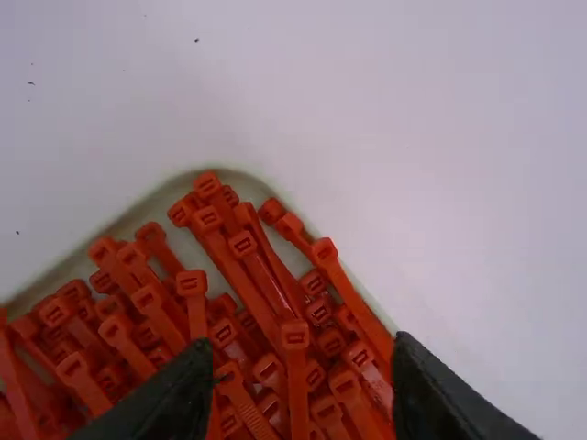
[request] ok so pixel x=275, y=88 and pixel x=54, y=317, which one is further away from the camera in this shot
[reply] Pixel x=275, y=88
[request] Range to pixel x=386, y=61 in mm?
[reply] Approximately 162 mm
[request] Quick one: depth of pixel x=384, y=67 in mm?
[reply] Approximately 162 mm
[request] For this image, determine the depth of pixel x=480, y=316. Give it in mm.
[reply] Approximately 149 mm
